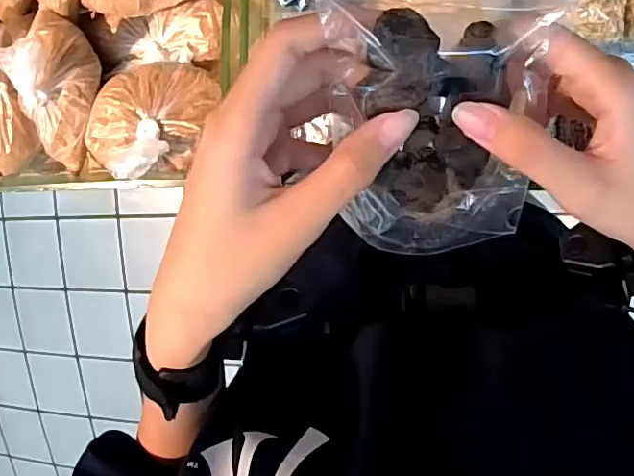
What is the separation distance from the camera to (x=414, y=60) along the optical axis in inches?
7.99

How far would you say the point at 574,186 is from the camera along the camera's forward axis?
210 millimetres

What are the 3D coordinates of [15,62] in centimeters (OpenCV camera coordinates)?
(-32.9, -18.0, 55.2)

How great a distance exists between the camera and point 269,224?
225 mm

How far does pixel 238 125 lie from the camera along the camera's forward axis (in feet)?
0.694

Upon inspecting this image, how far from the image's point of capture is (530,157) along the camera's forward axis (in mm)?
210

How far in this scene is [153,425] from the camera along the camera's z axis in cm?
35.1

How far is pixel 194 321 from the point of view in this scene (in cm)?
24.5

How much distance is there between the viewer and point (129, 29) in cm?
66.5

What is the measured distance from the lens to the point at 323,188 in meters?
0.219
